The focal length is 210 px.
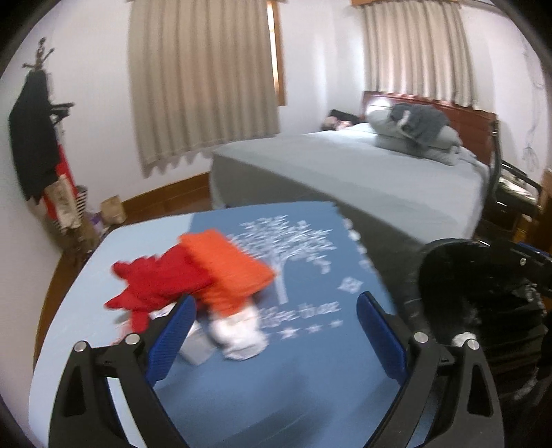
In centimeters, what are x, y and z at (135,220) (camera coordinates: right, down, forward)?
(-133.1, -13.6, 168.0)

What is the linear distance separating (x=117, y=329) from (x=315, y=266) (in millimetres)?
314

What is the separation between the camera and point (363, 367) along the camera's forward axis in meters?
0.174

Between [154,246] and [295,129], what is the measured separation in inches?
99.69

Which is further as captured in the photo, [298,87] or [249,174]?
[298,87]

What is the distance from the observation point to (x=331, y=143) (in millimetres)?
1423

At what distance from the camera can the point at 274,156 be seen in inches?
42.67

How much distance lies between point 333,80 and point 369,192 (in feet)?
9.147

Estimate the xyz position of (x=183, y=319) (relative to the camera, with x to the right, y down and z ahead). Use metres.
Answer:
(-0.045, 0.041, 0.090)

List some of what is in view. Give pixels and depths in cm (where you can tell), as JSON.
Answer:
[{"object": "red wrapper", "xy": [155, 279], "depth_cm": 18.9}, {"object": "paper bag", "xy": [114, 208], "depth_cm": 154.0}, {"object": "bin", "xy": [479, 293]}, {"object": "small grey box", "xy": [196, 348], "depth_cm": 17.5}, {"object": "coat rack", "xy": [40, 56]}, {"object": "blue table", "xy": [293, 389], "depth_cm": 16.4}]

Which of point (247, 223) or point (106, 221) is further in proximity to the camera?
point (106, 221)

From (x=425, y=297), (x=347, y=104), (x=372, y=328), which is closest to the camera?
(x=372, y=328)

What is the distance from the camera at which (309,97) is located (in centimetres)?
234.6

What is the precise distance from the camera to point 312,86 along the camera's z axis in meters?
2.285

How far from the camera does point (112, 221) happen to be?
61.49 inches

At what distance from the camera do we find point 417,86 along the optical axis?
4.875 feet

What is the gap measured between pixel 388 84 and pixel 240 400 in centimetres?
289.9

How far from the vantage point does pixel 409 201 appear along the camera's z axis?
0.559 meters
